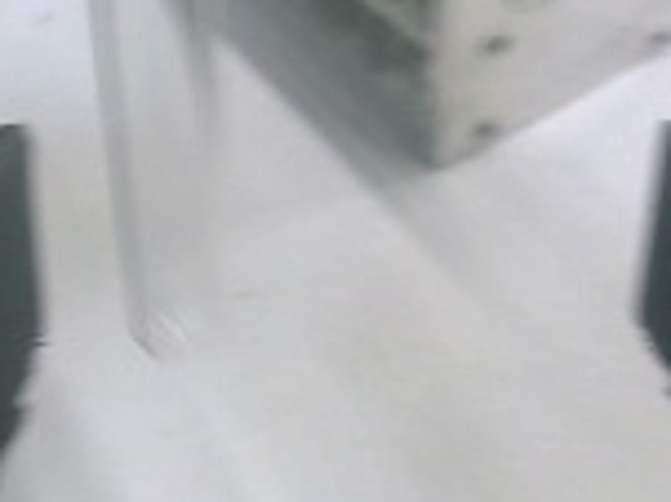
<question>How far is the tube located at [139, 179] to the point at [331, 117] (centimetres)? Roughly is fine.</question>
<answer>6</answer>
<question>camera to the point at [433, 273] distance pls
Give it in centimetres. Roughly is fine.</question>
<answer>26</answer>
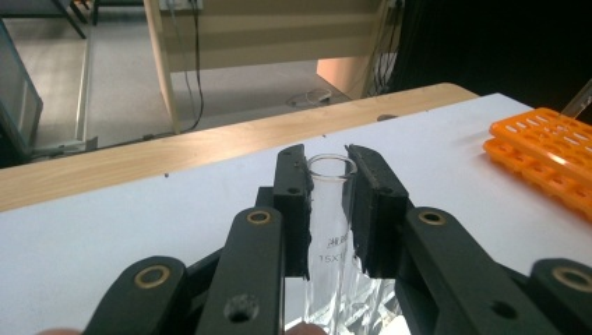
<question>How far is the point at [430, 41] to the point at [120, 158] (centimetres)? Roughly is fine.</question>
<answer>135</answer>
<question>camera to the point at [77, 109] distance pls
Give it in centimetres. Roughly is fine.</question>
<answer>172</answer>
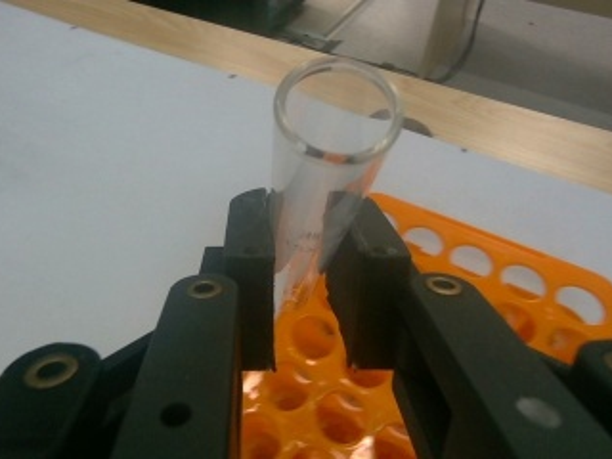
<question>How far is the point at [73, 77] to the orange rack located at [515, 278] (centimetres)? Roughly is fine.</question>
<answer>38</answer>
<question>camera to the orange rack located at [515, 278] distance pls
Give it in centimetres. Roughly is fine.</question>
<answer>19</answer>
